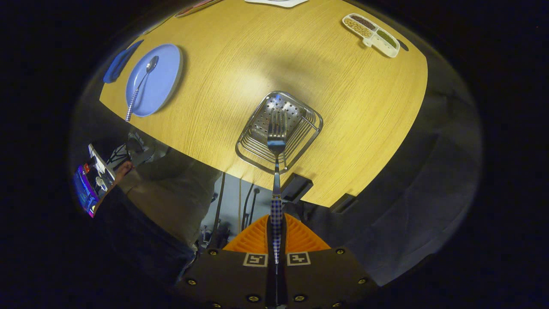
[request] Ranking point column 232, row 104 and point column 318, row 187 by distance from the camera, which comes out farther?
[reply] point column 318, row 187
[request] Give me the depth of the table located at column 343, row 128. Roughly is fine.
[reply] about 25 centimeters
[request] Which one is closer to the lens, point column 390, row 183 or point column 368, row 177, in this image?
[reply] point column 368, row 177
[request] Estimate depth: point column 230, row 124. Roughly is fine.
[reply] about 24 centimeters
[request] Judge whether point column 197, row 102 lies more than 30 centimeters away from the camera. Write 1 for yes and 0 for no.
[reply] 0
[request] Less than 10 centimeters between the lens and point column 371, row 152? Write 1 for yes and 0 for no.
[reply] 0
